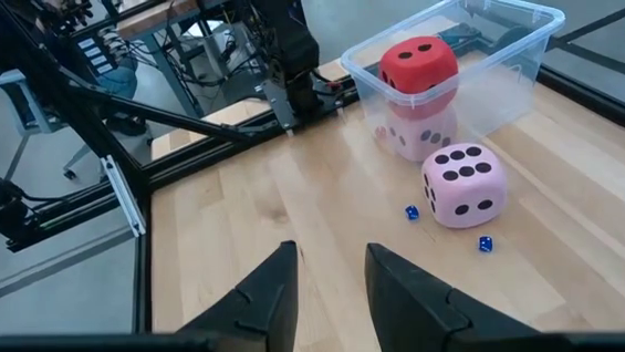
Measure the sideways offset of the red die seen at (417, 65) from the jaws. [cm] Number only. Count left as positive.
-13.3
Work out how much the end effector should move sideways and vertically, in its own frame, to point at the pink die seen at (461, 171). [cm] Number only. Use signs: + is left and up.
-17.9, -6.4
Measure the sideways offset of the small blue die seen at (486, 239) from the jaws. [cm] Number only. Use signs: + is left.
-21.2
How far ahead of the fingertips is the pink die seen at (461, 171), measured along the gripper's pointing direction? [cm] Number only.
31.2
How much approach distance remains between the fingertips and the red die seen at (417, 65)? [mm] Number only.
377
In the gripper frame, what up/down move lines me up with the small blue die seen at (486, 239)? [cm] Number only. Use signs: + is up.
-14.4
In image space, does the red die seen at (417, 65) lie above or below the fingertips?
above
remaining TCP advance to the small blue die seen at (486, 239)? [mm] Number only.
290
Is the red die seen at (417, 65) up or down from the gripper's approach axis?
up
